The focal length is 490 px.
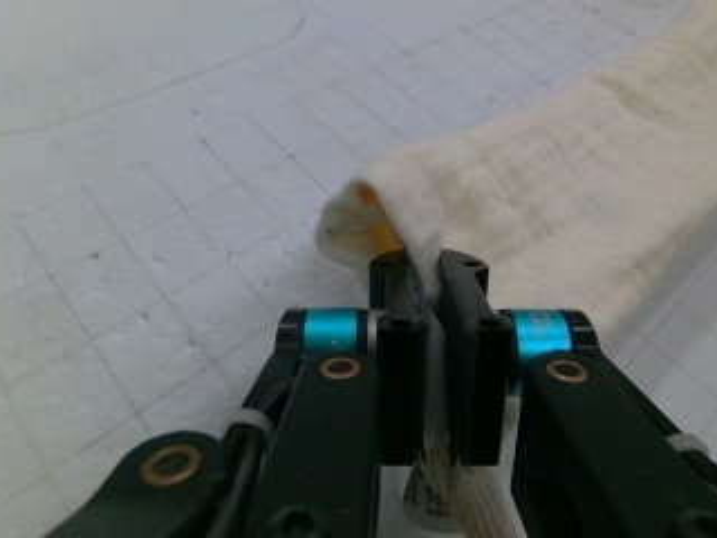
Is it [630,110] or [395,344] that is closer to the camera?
[395,344]

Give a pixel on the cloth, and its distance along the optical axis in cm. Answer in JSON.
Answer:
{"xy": [574, 191], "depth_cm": 15.3}

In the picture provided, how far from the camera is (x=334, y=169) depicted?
16.5cm

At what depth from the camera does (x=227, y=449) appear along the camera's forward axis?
5.9cm

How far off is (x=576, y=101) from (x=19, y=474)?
19.5 centimetres

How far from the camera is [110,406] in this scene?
0.372 ft

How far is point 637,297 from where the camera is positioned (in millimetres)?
128

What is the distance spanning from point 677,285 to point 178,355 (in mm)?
151

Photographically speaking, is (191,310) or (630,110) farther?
(630,110)

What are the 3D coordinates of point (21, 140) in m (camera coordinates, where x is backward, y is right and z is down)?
(-0.158, -0.108, -0.041)

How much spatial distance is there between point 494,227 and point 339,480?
0.322 feet

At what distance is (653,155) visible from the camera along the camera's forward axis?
0.542 ft

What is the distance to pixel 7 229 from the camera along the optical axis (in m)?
0.14

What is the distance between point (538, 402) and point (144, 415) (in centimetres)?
8.9

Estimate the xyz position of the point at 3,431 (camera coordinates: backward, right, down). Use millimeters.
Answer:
(-108, -78, 36)

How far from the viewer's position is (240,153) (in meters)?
0.16

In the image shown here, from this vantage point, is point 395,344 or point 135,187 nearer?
point 395,344

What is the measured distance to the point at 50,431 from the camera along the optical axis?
4.30 inches
